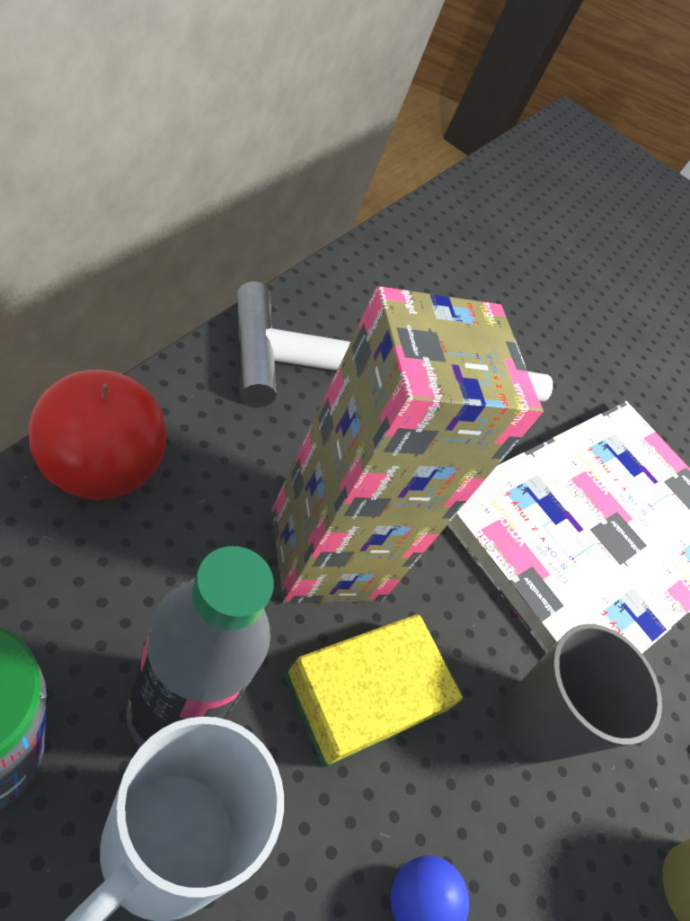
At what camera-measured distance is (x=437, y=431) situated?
1.104 feet

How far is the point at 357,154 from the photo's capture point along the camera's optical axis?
1249 millimetres

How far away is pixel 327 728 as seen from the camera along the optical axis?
40.4cm

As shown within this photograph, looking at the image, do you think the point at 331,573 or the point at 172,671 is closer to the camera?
the point at 172,671

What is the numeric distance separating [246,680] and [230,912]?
0.449 ft

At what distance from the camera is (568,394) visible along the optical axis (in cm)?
68.9

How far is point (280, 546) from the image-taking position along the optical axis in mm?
480

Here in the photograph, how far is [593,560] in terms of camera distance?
0.554m

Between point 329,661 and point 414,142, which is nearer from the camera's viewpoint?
point 329,661

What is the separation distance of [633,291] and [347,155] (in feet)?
1.939

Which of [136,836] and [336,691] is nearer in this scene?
[136,836]

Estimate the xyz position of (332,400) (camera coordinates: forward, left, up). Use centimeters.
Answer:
(40.0, 0.7, 3.3)

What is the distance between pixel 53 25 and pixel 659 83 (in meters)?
2.964

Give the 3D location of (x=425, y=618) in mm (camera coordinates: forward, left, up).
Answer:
(497, -54, -107)

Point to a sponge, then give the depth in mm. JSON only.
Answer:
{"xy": [371, 688], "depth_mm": 424}

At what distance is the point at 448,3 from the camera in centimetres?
278.0

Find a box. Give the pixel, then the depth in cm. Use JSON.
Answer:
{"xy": [399, 443], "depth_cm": 34.0}

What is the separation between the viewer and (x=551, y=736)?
427 mm

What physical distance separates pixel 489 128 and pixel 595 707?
266.2cm
